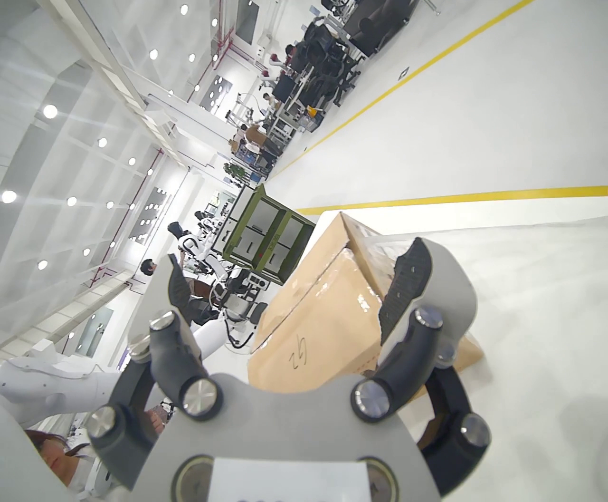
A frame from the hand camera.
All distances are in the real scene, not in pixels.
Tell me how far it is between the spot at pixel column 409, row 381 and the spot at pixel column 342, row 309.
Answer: 23.2 centimetres
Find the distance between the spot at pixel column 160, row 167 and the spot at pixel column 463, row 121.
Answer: Roughly 728.8 centimetres in a straight line.
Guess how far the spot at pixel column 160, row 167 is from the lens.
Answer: The spot at pixel column 160, row 167 sits about 649.0 centimetres away.
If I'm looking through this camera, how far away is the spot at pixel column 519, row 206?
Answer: Close to 29.0 centimetres.
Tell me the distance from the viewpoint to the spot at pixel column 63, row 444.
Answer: Estimated at 69.8 centimetres.
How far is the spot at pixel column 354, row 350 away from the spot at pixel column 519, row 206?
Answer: My estimate is 30.2 centimetres.
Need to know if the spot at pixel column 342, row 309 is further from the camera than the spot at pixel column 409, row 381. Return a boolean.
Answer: true
